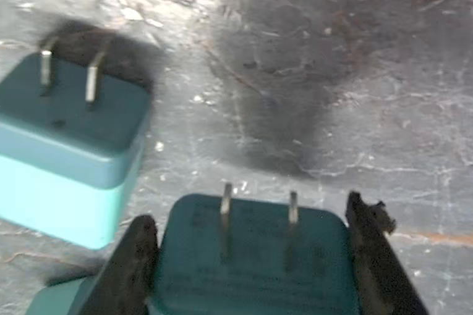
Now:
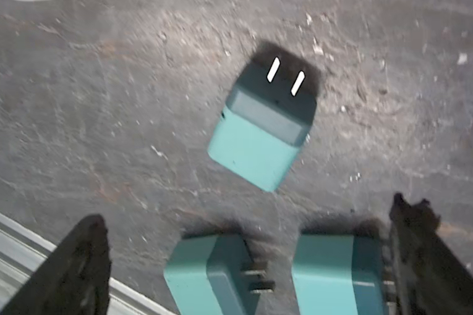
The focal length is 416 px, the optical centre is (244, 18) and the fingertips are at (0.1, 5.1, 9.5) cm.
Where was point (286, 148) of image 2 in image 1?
[97, 192]
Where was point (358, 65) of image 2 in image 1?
[202, 29]
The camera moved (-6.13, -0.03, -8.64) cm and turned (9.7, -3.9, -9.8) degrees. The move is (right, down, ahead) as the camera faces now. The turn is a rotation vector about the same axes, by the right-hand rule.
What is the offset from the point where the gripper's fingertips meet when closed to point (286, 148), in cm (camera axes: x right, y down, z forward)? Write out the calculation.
In image 1: (97, 192)
Lens distortion: small
Without the rotation = (97, 192) rotated by (-9.7, 3.9, 9.8) degrees = (82, 248)
Disparity in x = 82 - 286 = -204 px
Pixels from centre = 82 - 244 = -162 px
Depth = (focal length · move right - pixels from centre · move ahead) / disparity = (416 · (-6.13) - (-162) · (-8.64)) / (-204) = (-2550.08 - 1399.68) / (-204) = -3949.76 / (-204) = 19.4 cm
Right of the camera ≈ 1.9 cm
Down from the camera ≈ 5.7 cm
From the fingertips = (right, down, depth) - fingertips = (1.9, 5.7, 19.4) - (0.1, 5.1, 9.5) = (1.8, 0.6, 9.9) cm
If I closed now, would that point be between the fingertips? no
